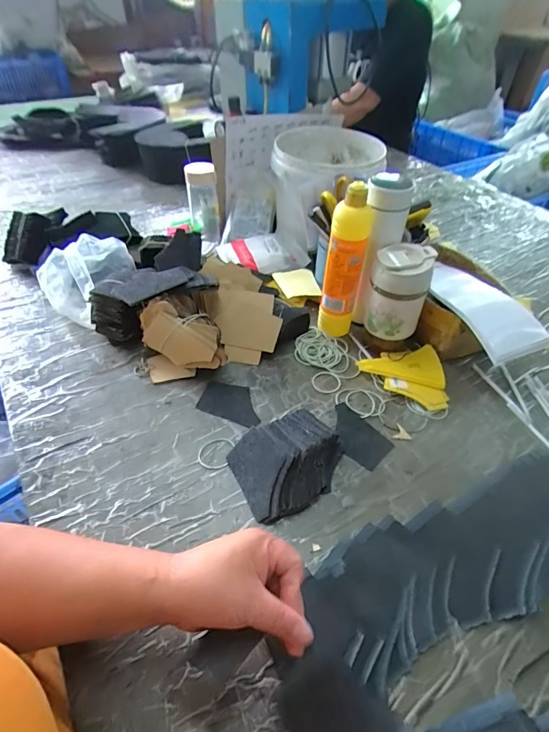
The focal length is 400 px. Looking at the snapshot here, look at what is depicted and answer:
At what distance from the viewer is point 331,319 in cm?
65.6

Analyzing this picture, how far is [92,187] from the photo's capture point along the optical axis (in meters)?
1.037

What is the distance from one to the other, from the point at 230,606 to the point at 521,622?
283mm

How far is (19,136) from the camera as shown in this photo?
1.183 m

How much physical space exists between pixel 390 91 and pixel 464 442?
1.144m

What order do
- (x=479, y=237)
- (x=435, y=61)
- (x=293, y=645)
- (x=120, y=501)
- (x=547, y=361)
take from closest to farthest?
1. (x=293, y=645)
2. (x=120, y=501)
3. (x=547, y=361)
4. (x=479, y=237)
5. (x=435, y=61)

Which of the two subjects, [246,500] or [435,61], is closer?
[246,500]

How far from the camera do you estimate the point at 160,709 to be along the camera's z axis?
320 millimetres

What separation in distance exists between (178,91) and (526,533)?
5.152 ft

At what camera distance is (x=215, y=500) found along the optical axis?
45.2cm

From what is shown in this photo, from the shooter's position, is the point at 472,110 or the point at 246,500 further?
the point at 472,110

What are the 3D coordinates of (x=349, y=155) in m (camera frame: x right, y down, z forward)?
(0.158, -0.441, 0.837)

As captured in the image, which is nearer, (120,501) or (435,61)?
(120,501)

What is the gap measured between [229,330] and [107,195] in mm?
673

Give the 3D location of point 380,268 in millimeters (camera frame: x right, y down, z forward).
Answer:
(141, -130, 535)

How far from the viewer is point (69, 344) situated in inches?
24.28

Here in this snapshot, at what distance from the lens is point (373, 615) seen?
1.195 ft

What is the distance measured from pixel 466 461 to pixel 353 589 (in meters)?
0.225

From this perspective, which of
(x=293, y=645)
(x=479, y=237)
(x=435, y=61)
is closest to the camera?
(x=293, y=645)

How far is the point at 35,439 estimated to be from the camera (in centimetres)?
49.4

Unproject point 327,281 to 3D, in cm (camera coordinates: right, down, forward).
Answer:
(8.1, -12.7, 60.3)

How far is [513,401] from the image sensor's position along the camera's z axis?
0.570 metres

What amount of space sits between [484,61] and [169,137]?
190.0 cm
